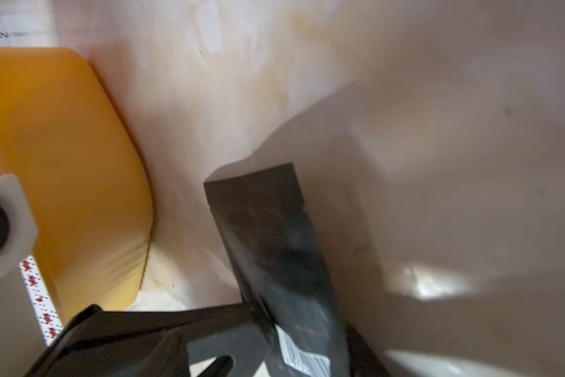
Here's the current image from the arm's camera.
Seen in this image, does the gripper lie right or left of the yellow storage box located at (x=64, y=172)? Answer: right
Is the black tea bag located at (x=263, y=230) within 1.3 cm of the axis the gripper points along? Answer yes or no. Answer: No.
To reach the black tea bag located at (x=263, y=230), which vertical direction in the picture must the yellow storage box located at (x=64, y=172) travel? Answer: down
Does the black tea bag located at (x=263, y=230) lie closer to the camera than the yellow storage box located at (x=64, y=172), or farther from it? Answer: closer
